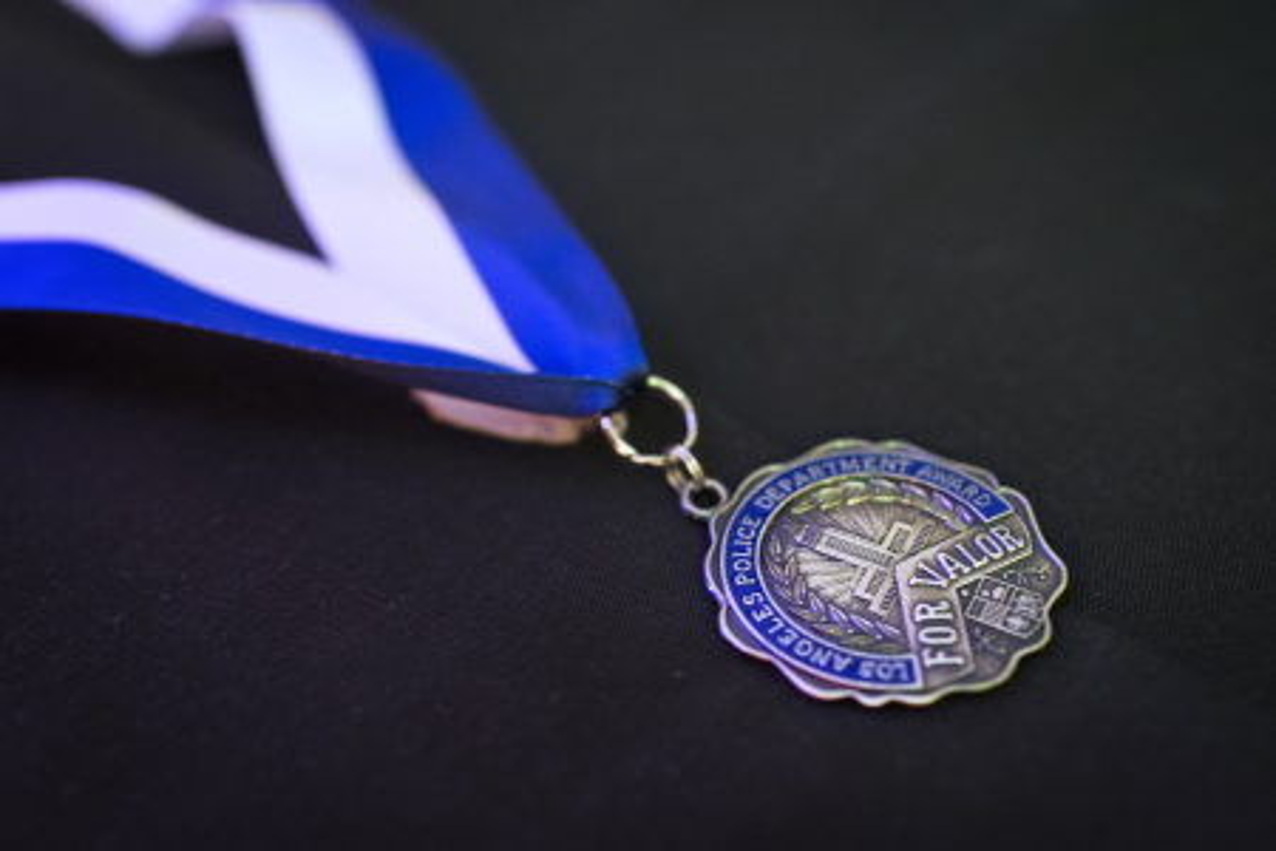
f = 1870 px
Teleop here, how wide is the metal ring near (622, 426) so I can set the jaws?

0.4 inches

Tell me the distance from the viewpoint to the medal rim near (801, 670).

7.8 inches

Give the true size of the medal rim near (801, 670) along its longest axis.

1.5 inches

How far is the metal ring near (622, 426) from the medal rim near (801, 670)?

1.8 inches

